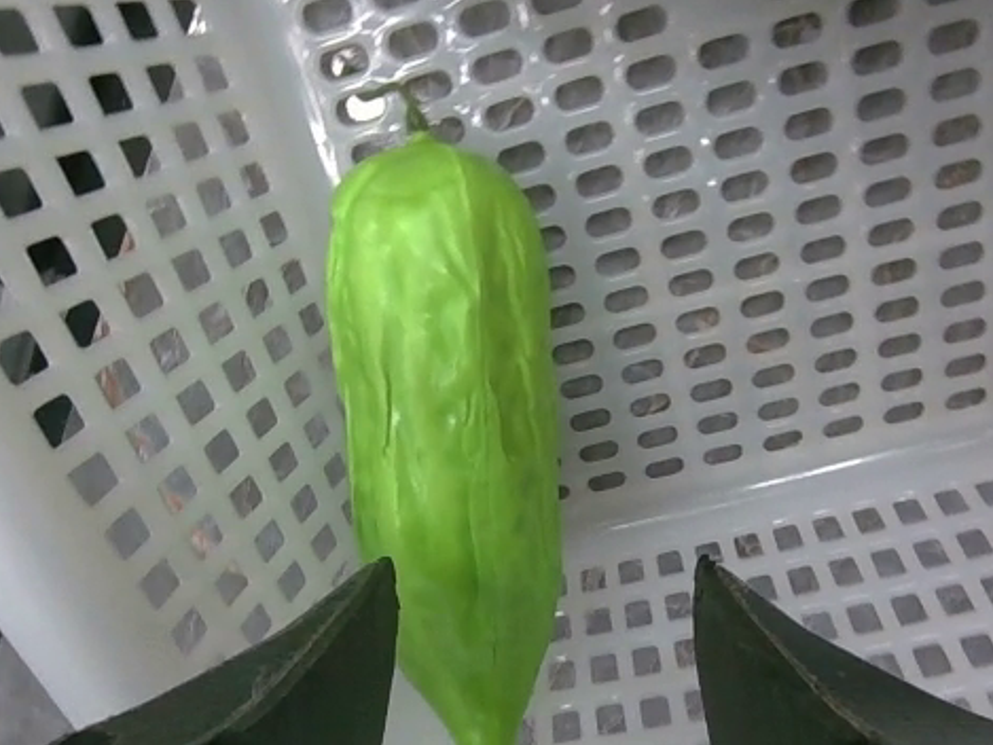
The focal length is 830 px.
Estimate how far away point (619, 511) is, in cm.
22.1
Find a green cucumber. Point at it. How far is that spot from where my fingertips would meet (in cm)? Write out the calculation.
Where the fingertips would meet: pixel (542, 595), depth: about 14.9 cm
Green cucumber: pixel (441, 394), depth: about 15.2 cm
Ahead = object depth - fingertip depth = 15.2 - 14.9 = 0.3 cm
Right of the fingertips: about -1.8 cm
Down from the fingertips: about -3.6 cm
Distance = sqrt(ahead^2 + right^2 + down^2) = sqrt(0.3^2 + (-1.8)^2 + (-3.6)^2) = 4.0 cm
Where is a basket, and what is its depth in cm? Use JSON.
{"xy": [833, 288], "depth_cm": 19.9}
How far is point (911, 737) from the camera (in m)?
0.076
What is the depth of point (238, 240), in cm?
16.4
